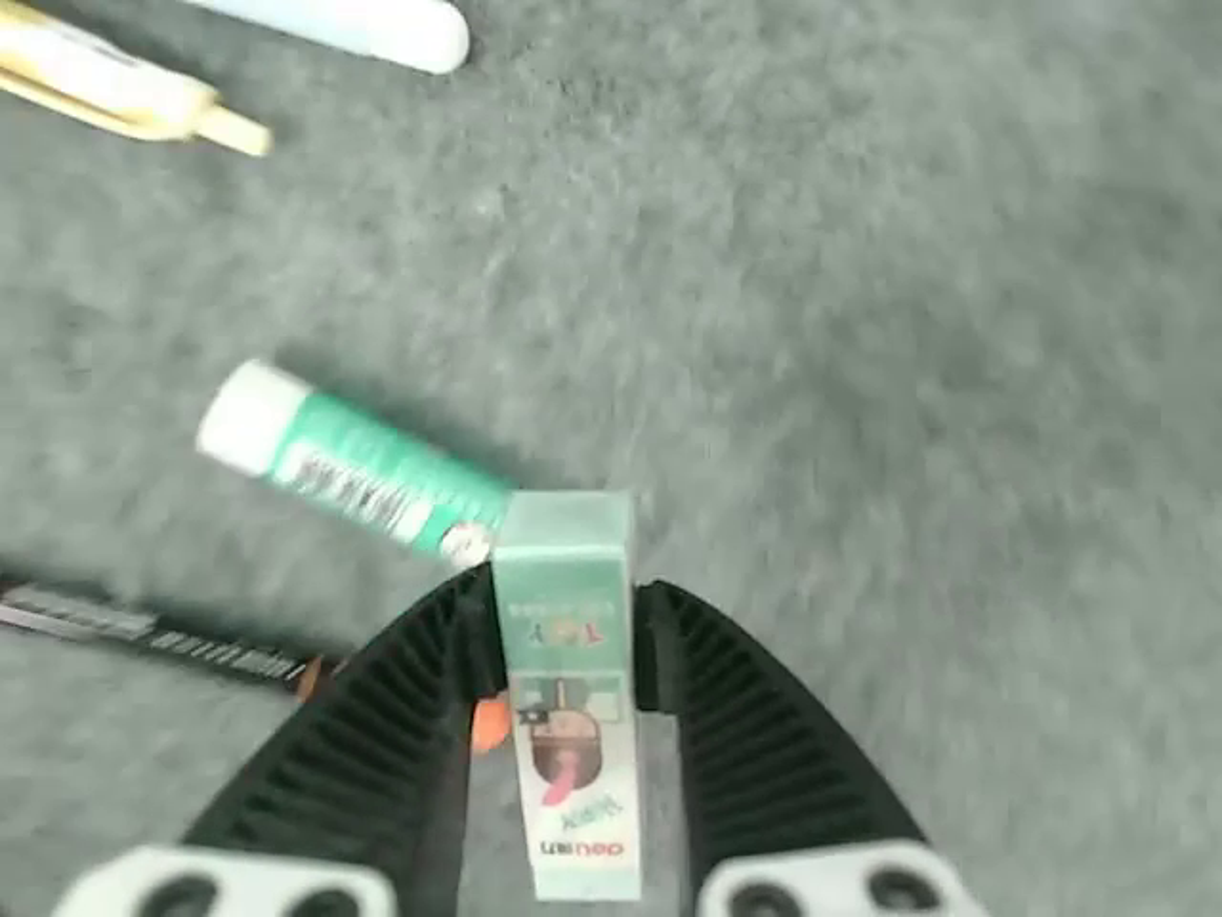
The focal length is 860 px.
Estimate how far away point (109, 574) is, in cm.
18.9
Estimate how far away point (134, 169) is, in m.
0.158
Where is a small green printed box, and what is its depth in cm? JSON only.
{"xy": [566, 719], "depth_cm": 12.4}
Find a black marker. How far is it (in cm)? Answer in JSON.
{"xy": [134, 629], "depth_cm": 19.0}
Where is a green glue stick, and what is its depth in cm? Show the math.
Location: (354, 480)
Opposite edges: (332, 509), (377, 419)
Size in pixels = √((377 - 332)² + (509 - 419)²) = 101 px
Physical size ≈ 1.9 cm
Depth = focal length · physical size / size in pixels = 860 · 1.9 / 101 = 16.2 cm
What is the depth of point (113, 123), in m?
0.149
